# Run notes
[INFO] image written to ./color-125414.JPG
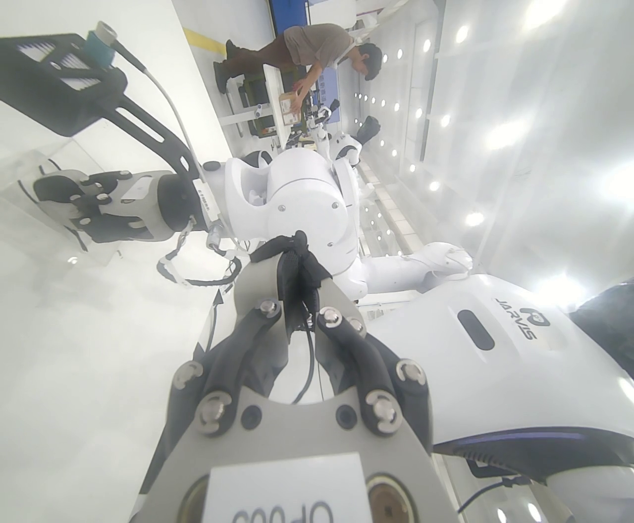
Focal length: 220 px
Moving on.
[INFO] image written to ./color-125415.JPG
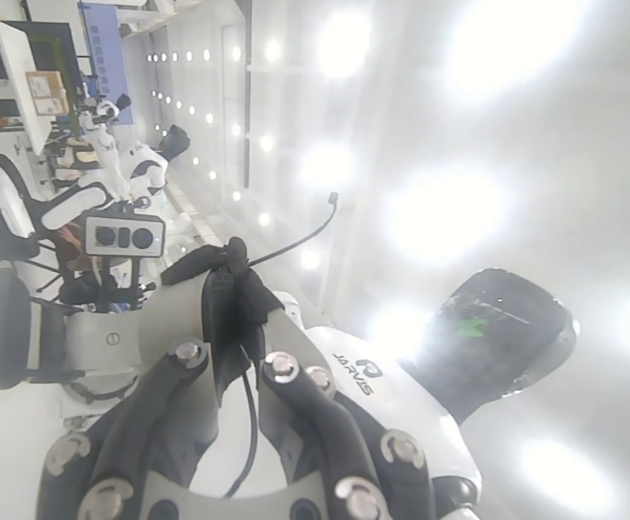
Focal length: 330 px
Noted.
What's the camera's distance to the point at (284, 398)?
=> 0.08m.
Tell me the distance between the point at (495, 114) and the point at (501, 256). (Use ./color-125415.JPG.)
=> 0.99m.
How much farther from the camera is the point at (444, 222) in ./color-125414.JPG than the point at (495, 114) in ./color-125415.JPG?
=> 2.38m.
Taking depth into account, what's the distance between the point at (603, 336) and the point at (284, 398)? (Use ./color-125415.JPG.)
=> 3.00m.
